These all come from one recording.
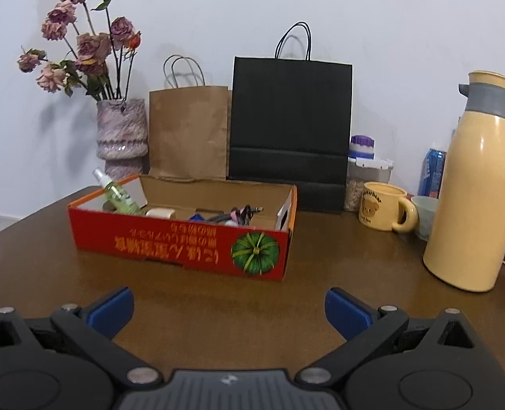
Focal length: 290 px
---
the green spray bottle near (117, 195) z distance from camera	462 millimetres
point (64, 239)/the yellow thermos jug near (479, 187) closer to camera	The yellow thermos jug near (479, 187)
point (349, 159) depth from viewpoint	608 millimetres
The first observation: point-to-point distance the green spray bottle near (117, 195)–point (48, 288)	207 millimetres
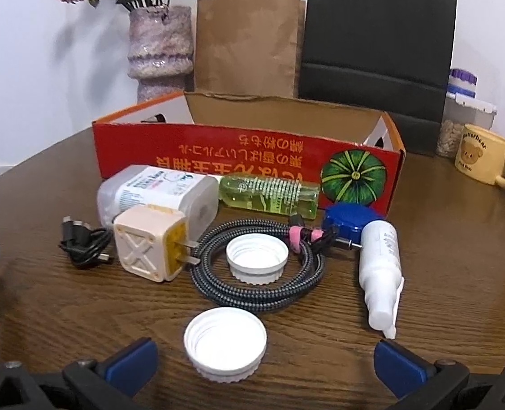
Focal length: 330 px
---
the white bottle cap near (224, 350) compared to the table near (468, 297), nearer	The white bottle cap
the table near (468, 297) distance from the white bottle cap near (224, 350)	186 millimetres
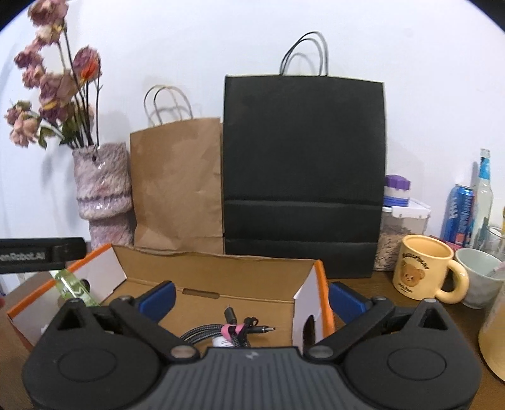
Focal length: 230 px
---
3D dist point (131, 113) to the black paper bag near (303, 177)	411 millimetres
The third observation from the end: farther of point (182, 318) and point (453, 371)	Point (182, 318)
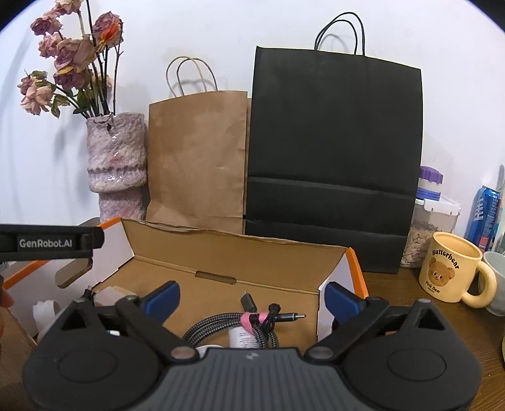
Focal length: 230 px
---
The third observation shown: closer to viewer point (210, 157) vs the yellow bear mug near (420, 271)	The yellow bear mug near (420, 271)
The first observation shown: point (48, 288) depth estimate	296 millimetres
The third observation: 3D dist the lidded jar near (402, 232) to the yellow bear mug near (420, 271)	88 millimetres
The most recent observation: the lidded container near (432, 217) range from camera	293 millimetres
